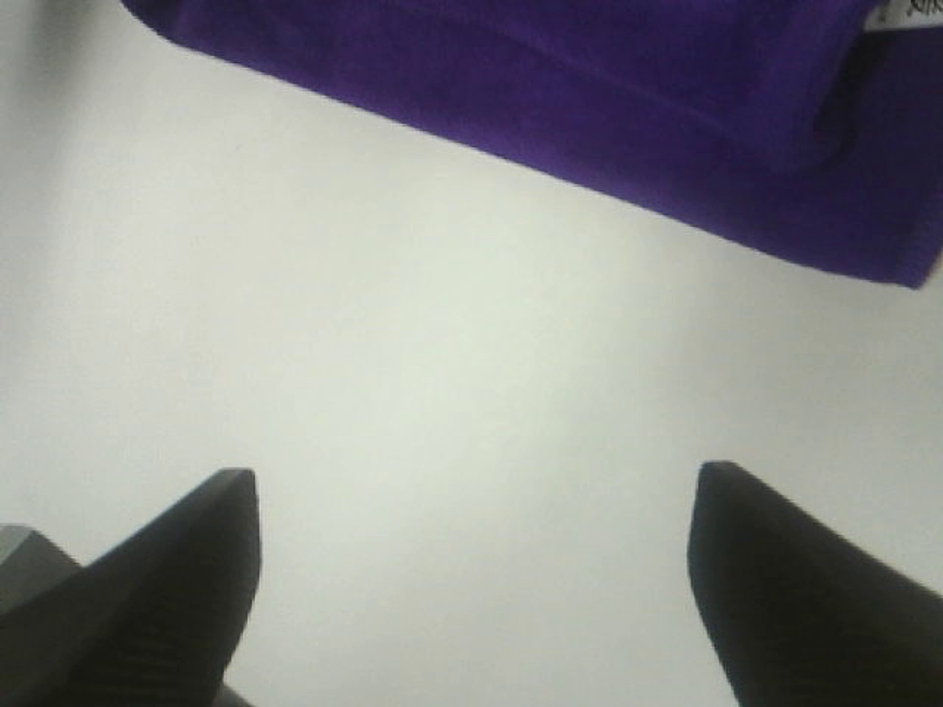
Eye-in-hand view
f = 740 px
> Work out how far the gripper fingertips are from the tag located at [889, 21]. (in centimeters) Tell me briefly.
Distance from the claw tips to the tag located at [889, 21] is estimated at 17.4 centimeters.
